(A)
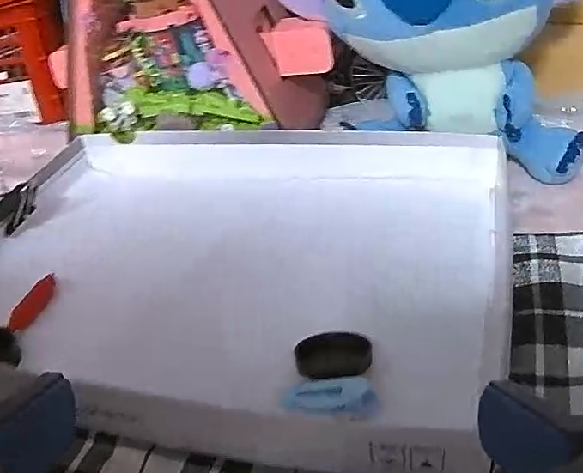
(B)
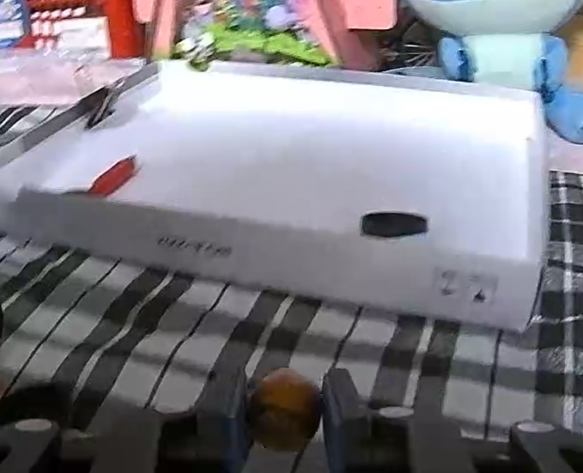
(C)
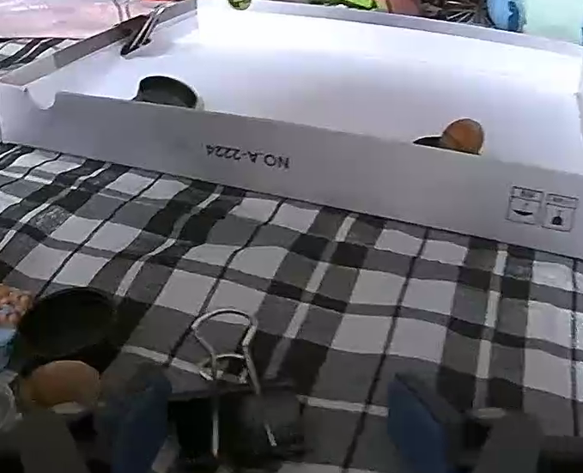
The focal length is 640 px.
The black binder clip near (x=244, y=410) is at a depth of 157 mm.
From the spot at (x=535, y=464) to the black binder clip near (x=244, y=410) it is 93 mm.
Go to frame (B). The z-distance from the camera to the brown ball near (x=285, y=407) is 126 mm.
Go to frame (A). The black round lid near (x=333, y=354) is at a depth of 272 mm.
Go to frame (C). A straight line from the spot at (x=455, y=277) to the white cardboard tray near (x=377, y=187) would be 51 mm long.
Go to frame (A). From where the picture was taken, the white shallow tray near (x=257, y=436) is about 226 mm away.
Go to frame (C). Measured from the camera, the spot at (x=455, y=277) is 224 mm away.
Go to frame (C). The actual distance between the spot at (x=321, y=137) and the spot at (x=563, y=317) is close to 115 mm.
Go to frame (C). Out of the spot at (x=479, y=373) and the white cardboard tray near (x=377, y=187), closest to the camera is the spot at (x=479, y=373).
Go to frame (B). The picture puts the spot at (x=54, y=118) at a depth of 399 mm.
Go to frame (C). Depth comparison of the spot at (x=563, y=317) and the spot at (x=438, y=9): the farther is the spot at (x=438, y=9).
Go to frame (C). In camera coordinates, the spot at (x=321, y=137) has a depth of 250 mm.
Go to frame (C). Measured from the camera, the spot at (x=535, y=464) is 76 mm away.
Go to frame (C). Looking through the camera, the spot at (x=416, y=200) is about 249 mm away.
